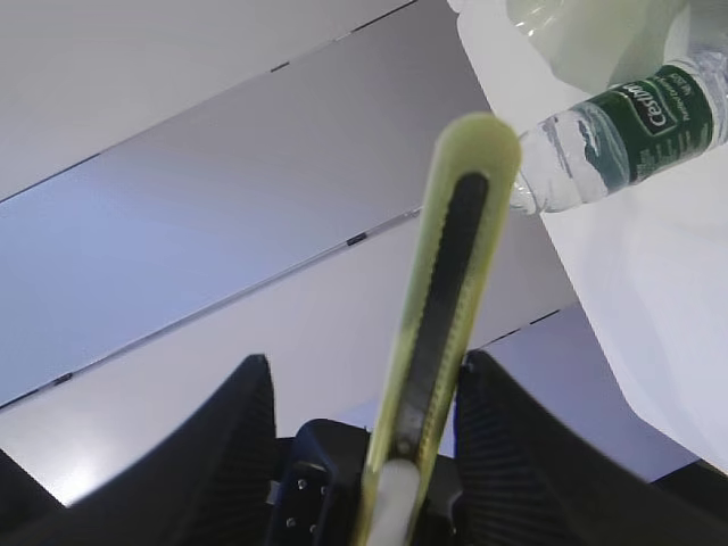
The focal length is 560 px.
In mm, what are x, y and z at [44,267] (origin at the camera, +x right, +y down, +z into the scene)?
(-782, 40, 1372)

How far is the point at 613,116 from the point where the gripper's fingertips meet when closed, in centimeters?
26.7

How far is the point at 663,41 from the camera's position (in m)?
0.32

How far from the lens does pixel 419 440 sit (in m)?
0.11

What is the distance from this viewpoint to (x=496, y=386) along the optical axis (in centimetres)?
9.9

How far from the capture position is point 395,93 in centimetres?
140.9

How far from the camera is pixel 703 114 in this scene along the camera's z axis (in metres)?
0.32

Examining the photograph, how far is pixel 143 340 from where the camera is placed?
1403 mm

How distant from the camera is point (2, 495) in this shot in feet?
5.61

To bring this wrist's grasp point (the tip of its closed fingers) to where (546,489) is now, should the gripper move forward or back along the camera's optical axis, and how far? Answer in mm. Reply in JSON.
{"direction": "back", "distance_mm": 51}

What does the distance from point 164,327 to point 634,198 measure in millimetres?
1187

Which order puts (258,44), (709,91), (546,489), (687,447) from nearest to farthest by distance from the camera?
(546,489) → (709,91) → (687,447) → (258,44)

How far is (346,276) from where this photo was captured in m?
1.43

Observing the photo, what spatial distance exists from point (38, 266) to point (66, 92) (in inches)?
16.68

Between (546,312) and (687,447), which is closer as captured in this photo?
(687,447)

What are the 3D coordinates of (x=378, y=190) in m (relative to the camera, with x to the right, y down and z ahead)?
(0.031, -0.156, 1.421)

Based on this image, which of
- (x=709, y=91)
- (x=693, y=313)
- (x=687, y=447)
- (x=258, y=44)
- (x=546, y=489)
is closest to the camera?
(x=546, y=489)

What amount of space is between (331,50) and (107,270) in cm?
77.4

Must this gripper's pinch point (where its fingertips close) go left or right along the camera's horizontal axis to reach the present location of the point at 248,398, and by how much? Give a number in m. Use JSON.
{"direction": "left", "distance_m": 0.019}

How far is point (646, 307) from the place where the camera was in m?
0.60

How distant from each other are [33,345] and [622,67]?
1.46 m

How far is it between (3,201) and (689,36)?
1480 mm

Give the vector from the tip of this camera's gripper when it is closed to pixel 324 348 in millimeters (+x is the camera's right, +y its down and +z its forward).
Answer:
(-106, 226, 1322)

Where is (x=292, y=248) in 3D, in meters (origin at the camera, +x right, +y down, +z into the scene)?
(-0.186, -0.007, 1.415)

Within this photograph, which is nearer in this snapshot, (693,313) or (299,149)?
(693,313)

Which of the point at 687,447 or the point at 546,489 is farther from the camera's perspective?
the point at 687,447

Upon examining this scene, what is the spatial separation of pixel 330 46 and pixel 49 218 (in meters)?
0.81
